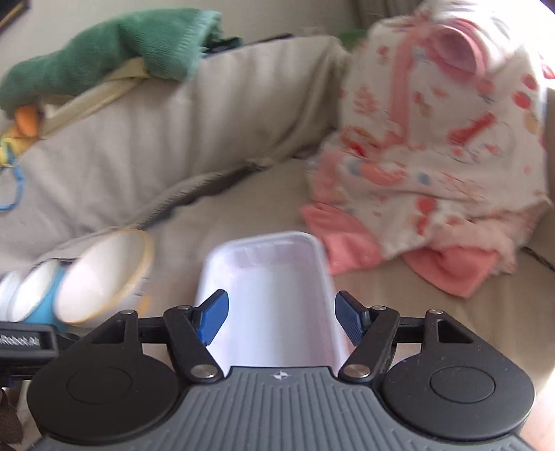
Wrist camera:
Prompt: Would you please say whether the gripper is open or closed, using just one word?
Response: Open

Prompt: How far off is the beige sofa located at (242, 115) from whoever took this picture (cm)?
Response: 48.6 centimeters

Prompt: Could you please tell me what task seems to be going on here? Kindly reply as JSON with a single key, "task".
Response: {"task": "reaching toward a white tray, possibly to pick it up"}

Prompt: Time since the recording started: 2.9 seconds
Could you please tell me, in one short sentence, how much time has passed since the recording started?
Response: 2.9 seconds have passed since the recording started.

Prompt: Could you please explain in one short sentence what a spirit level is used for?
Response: A spirit level is used to check whether a surface is perfectly horizontal or vertical.

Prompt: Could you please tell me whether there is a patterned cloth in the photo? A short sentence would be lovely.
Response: Yes, there is a patterned cloth in the photo.

